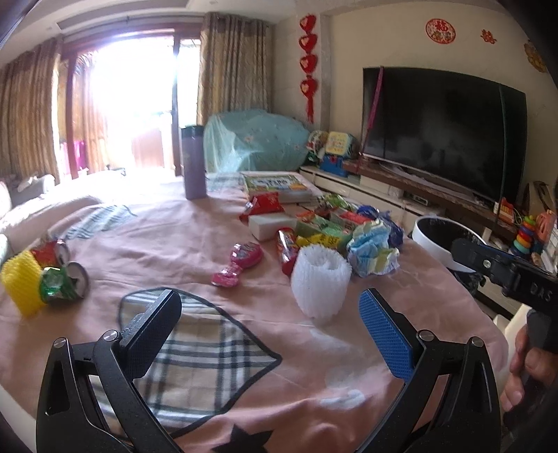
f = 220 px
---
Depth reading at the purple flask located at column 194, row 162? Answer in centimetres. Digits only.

51.2

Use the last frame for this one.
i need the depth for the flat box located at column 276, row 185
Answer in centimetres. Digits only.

56.6

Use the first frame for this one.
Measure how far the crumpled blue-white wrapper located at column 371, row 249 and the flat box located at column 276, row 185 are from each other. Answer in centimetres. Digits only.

36.0

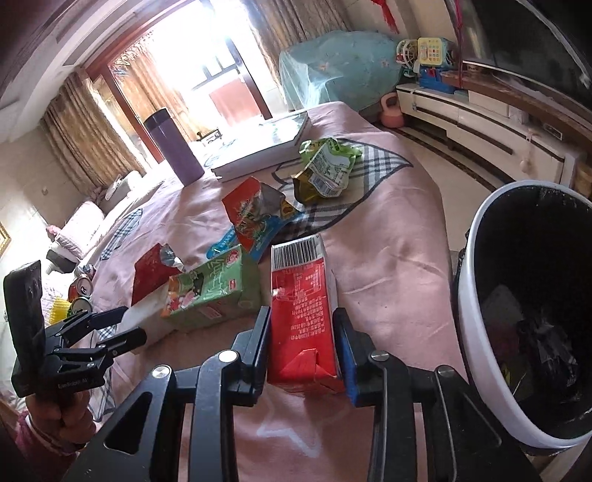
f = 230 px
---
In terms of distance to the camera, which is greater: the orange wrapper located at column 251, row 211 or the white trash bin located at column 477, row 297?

orange wrapper

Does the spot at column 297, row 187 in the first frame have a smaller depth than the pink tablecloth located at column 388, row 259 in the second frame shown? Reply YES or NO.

NO

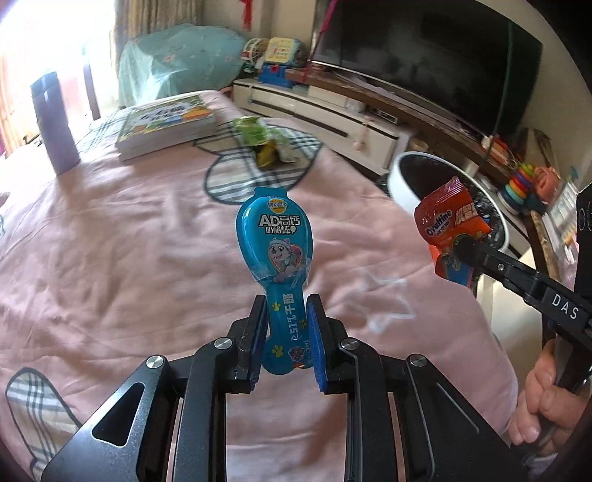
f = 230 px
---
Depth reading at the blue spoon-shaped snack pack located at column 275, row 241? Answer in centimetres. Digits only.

12.0

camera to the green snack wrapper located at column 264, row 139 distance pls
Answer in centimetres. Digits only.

25.3

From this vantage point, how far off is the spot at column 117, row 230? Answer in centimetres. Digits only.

18.5

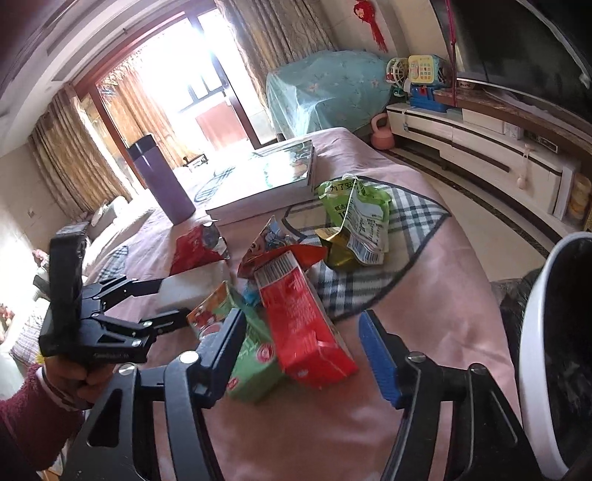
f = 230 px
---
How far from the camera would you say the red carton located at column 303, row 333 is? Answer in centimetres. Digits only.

11.3

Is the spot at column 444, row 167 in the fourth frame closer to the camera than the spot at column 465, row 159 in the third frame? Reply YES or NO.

NO

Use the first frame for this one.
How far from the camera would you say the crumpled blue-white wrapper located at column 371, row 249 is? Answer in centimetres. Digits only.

25.7

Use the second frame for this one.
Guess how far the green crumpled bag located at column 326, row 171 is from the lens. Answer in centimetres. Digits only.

23.0

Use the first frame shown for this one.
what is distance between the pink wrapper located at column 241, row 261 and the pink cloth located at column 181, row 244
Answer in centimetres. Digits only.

12.3

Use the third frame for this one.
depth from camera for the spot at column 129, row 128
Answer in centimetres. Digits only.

27.4

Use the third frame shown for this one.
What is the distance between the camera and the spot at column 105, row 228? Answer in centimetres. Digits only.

18.5

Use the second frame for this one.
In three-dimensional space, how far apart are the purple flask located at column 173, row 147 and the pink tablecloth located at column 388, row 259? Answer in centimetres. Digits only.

49.7

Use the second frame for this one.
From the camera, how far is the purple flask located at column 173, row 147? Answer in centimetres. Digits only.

41.2

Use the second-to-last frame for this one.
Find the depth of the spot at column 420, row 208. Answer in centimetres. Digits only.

12.7

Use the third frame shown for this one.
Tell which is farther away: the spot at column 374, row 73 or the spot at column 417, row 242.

spot at column 374, row 73

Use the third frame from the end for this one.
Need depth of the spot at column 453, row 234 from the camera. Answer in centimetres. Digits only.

69.9

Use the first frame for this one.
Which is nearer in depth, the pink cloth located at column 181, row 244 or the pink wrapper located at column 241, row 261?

pink wrapper

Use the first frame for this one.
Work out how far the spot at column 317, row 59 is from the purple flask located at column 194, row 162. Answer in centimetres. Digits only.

192.2

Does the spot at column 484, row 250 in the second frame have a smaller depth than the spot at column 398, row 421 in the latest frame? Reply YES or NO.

NO

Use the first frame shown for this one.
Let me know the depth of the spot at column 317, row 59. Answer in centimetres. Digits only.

156.0

